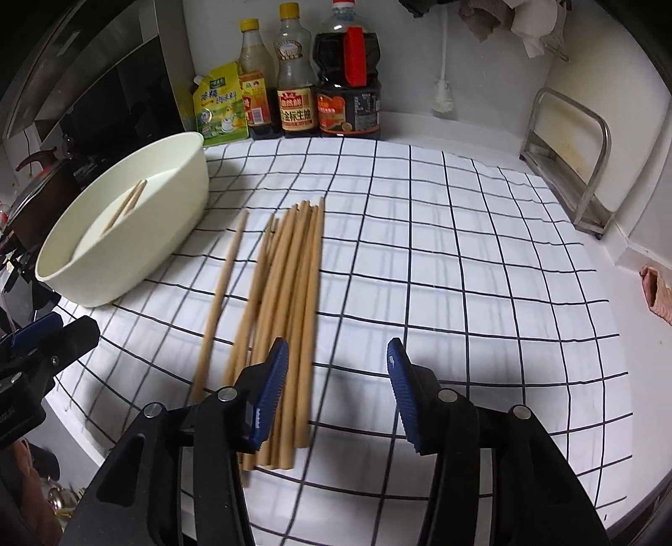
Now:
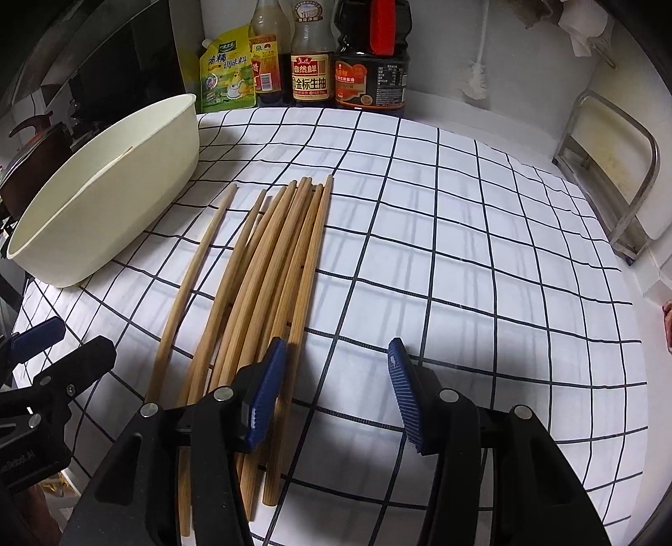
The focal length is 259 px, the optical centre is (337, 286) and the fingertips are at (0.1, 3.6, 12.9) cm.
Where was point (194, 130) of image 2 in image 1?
[204, 164]
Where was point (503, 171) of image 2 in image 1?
[468, 175]
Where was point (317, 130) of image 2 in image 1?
[308, 159]
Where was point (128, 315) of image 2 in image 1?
[168, 320]
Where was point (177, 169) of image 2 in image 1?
[196, 199]
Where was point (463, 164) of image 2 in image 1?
[432, 175]
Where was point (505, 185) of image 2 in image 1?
[470, 187]
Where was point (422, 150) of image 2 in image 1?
[397, 167]
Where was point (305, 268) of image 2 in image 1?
[311, 271]
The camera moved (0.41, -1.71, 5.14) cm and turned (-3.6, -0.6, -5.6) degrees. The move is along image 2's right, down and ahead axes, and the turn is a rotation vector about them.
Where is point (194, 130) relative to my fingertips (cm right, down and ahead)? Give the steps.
Match in image 1: (204, 164)
Lens distortion: too large to triangulate
Depth ≈ 19.6 cm
Right of the camera ≈ -14.5 cm
Down from the camera ≈ -15.8 cm
Offset = (right, down, depth) − fingertips = (-14.5, -15.8, 19.6) − (0.1, 3.6, 12.9) = (-14.6, -19.4, 6.7) cm
Between the fingers? no
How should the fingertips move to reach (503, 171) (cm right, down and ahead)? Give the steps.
Match in image 1: (468, 175)
Lens distortion: too large to triangulate
Depth ≈ 22.5 cm
Right of the camera ≈ 18.6 cm
Down from the camera ≈ -13.0 cm
Offset = (right, down, depth) − fingertips = (18.6, -13.0, 22.5) − (0.1, 3.6, 12.9) = (18.5, -16.6, 9.6) cm
Between the fingers? no
